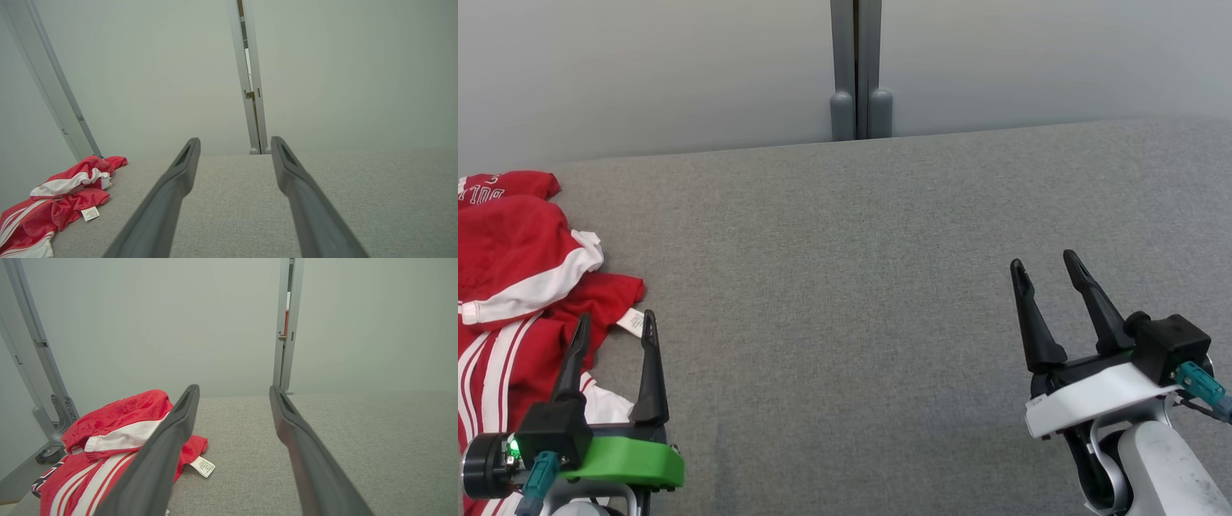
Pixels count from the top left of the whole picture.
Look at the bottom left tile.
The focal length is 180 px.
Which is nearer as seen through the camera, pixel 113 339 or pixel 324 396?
pixel 324 396

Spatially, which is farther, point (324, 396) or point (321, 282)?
point (321, 282)

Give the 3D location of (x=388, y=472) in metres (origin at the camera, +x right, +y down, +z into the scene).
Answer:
(0.232, 0.130, 0.244)

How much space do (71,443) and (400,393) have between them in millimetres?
814

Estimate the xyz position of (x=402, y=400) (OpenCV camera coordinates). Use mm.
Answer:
(459, 46, 446)

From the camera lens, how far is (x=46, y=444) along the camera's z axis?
0.72 metres

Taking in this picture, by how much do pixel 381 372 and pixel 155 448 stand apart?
1.00 meters

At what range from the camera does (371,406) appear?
415mm

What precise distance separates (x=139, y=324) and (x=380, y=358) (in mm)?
1015

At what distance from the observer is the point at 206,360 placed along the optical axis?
2.424 ft

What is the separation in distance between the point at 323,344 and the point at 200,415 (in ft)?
1.97

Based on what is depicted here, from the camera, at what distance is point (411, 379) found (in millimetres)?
774

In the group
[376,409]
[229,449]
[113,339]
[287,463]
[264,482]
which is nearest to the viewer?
[264,482]

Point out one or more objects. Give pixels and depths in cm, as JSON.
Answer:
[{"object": "grey metal frame leg", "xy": [46, 423], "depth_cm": 71.7}, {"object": "garment", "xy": [121, 430], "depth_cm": 23.0}]

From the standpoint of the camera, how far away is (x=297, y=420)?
0.263ft

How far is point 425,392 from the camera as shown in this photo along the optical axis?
496 mm

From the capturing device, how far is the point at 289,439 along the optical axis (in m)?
0.08

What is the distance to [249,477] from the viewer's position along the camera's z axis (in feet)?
0.82
